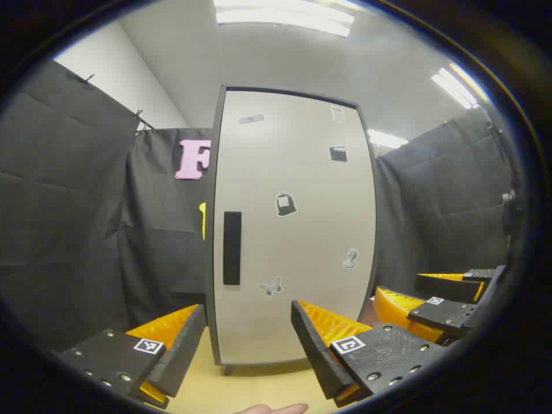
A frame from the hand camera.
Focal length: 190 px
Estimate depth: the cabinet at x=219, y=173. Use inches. 14.5
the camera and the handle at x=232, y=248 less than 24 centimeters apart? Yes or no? No
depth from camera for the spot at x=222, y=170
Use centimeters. 37.0
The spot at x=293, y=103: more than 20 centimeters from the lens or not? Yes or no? Yes
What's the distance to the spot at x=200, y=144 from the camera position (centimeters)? 125.6
